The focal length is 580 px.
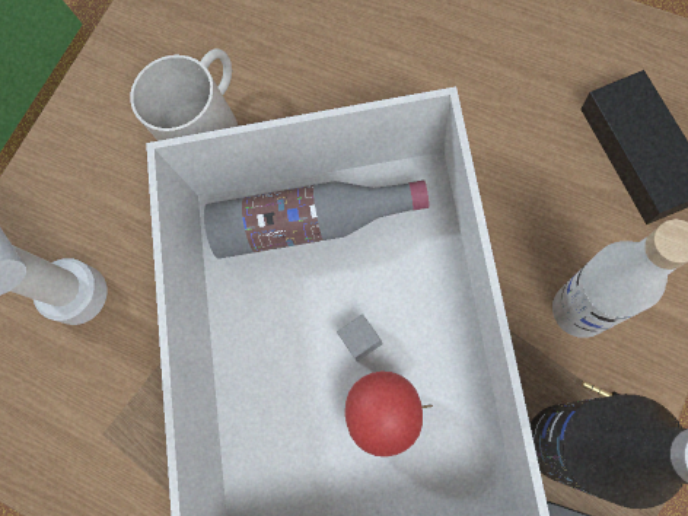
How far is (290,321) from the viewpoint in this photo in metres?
0.629

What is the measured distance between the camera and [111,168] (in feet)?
2.334

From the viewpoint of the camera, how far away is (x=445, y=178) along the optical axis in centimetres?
65.4

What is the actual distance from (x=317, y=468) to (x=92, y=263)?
0.345m

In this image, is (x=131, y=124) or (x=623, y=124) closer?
(x=623, y=124)

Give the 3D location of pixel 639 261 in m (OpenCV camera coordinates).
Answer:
(0.211, 0.003, 0.410)

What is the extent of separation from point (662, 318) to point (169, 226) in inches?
19.87

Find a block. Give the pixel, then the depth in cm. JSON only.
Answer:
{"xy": [359, 337], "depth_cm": 58.2}

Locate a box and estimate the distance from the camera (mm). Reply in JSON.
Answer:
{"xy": [646, 147], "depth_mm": 602}

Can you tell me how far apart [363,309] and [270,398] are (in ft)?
0.443

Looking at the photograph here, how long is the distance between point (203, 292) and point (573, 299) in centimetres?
37.9

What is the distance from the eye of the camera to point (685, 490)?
1192 mm

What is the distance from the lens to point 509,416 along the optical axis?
0.509 metres

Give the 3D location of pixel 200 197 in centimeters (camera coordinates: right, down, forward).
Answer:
(-16.5, -6.9, 68.2)

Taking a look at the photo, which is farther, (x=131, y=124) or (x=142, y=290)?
(x=131, y=124)

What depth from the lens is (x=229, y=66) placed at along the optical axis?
0.682 meters

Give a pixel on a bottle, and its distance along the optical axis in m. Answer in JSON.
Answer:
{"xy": [303, 215], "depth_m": 0.599}

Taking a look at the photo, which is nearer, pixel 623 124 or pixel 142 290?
pixel 623 124

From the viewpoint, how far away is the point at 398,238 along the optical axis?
641 millimetres

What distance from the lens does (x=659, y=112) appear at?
61.1 cm
